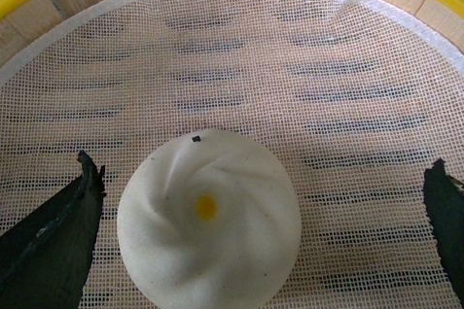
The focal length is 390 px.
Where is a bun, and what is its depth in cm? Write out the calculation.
Location: (261, 166)
Edge pixels: (120, 248), (297, 204)
Size in the image = √((297 − 120)² + (248 − 204)²) = 182 px
Actual size ≈ 5.3 cm
Distance = focal length × actual size ÷ size in the image = 390 × 5.3 ÷ 182 = 11.4 cm
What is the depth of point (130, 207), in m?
0.11
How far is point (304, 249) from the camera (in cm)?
13.0
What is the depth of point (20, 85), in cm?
14.9
